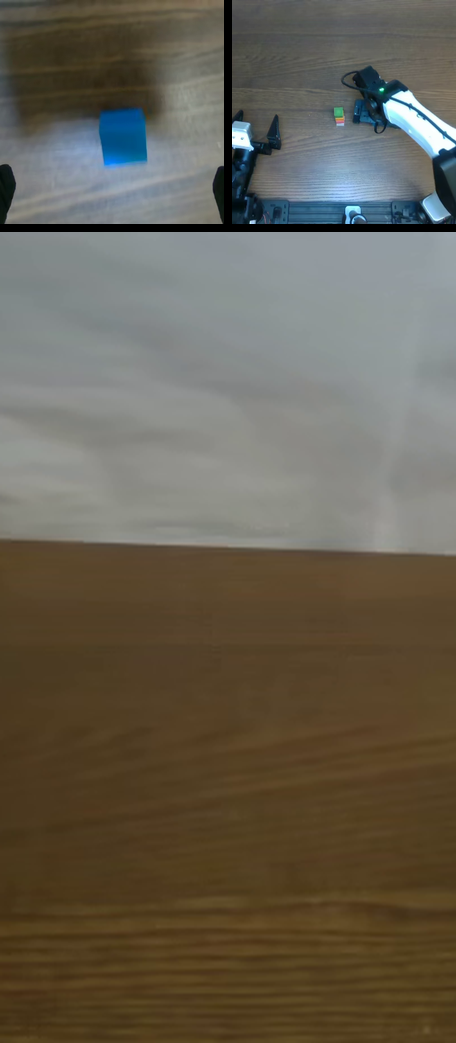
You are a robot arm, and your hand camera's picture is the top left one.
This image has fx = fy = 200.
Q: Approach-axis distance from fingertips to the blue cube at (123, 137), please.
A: 0.021 m
